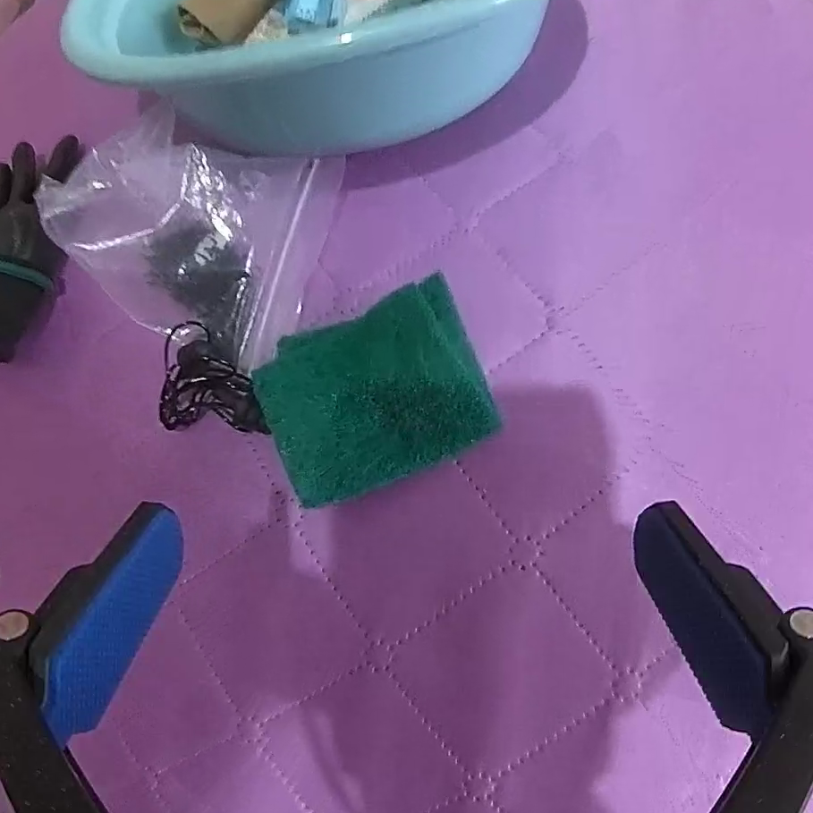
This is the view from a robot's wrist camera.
Going from the black glove located at x=7, y=274 to the green cloth located at x=378, y=394 in camera left/right, up/down and forward/back terms: 17.9 centimeters right, 5.1 centimeters down and 1.9 centimeters back.
Toward the green cloth located at x=378, y=394, the teal basin located at x=334, y=86 must move in the image in this vertical direction: down.
Left/right direction to push the black glove to the teal basin located at x=334, y=86: right.
